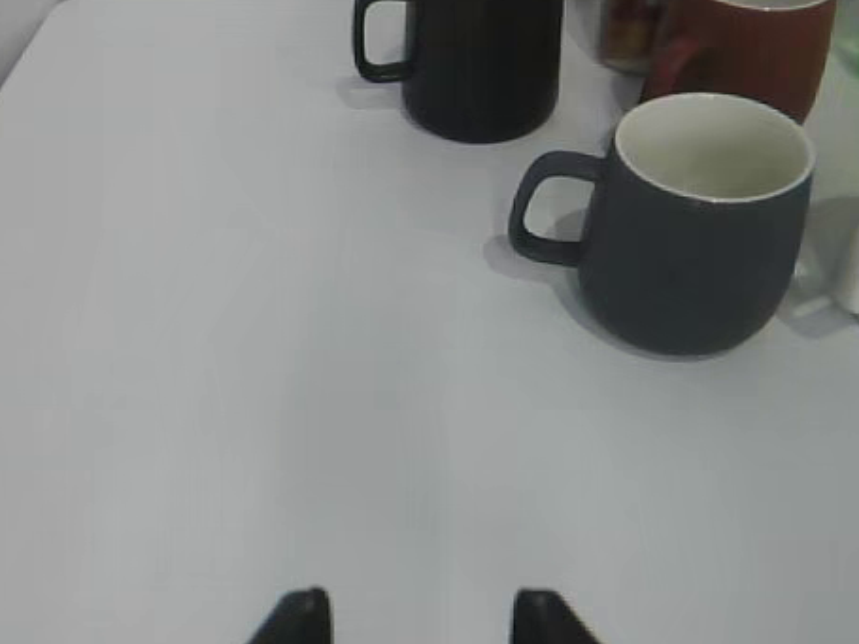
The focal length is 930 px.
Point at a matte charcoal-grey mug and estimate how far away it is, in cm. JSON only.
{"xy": [688, 250], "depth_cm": 36.1}
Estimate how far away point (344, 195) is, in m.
0.487
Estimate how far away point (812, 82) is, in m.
0.485
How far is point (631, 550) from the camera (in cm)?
33.7
